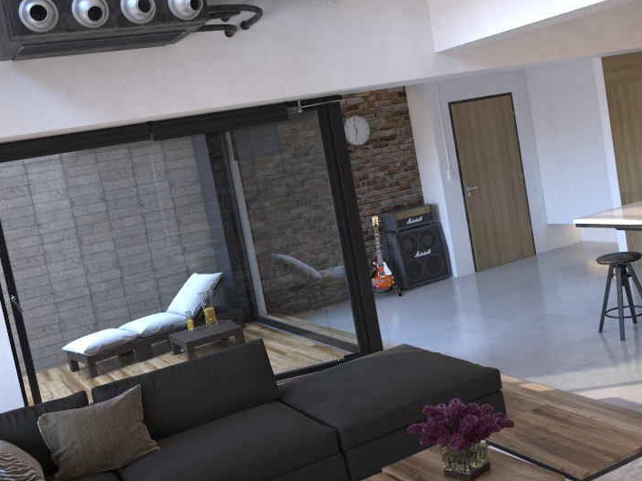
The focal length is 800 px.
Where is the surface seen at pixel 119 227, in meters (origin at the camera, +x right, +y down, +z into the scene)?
(-1.46, -0.09, 5.93)

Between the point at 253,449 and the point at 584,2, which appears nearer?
the point at 253,449

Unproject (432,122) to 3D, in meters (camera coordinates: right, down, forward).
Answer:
(1.35, -1.42, 9.58)

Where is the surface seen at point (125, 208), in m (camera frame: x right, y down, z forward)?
(-1.41, -0.23, 5.92)

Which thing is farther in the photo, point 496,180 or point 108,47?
point 496,180

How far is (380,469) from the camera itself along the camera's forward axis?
158 inches

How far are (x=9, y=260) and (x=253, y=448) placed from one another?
113 inches

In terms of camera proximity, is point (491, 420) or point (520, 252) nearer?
point (491, 420)

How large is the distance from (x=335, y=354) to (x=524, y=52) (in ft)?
9.19

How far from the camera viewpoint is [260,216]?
609cm

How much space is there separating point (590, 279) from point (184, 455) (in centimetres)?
574

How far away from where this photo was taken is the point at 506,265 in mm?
9955

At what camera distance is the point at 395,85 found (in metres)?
6.22

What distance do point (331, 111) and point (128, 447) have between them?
120 inches

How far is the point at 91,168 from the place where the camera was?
5.86 m

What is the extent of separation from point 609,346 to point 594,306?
127cm

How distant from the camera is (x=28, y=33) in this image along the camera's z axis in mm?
3967

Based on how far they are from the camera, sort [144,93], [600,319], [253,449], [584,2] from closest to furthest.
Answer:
[253,449]
[584,2]
[144,93]
[600,319]

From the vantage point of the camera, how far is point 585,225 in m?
6.62

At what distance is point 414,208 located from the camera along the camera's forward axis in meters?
9.68

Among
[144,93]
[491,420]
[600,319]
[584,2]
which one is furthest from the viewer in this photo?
[600,319]

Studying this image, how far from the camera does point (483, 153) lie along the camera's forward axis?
991 centimetres

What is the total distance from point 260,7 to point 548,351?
11.1ft
